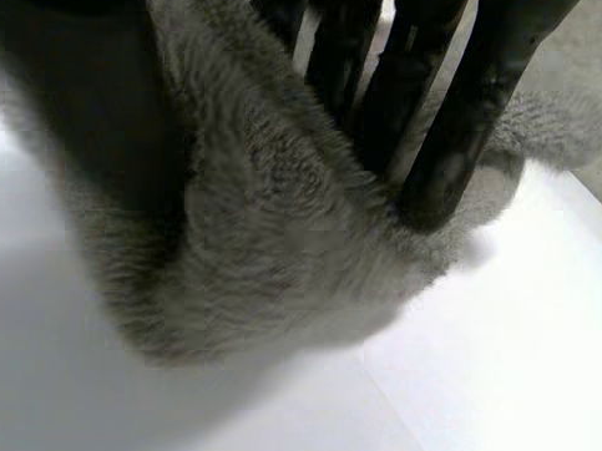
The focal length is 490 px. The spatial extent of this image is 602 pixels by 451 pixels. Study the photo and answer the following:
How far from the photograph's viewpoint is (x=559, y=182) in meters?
0.529

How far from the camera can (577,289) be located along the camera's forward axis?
416 millimetres

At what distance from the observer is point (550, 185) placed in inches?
20.04

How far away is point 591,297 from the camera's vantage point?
419 mm

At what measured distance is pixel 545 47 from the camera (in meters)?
0.592

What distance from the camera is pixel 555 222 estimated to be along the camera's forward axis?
45.8cm

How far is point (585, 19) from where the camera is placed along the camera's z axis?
1.849 ft

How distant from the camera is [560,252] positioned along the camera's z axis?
434mm
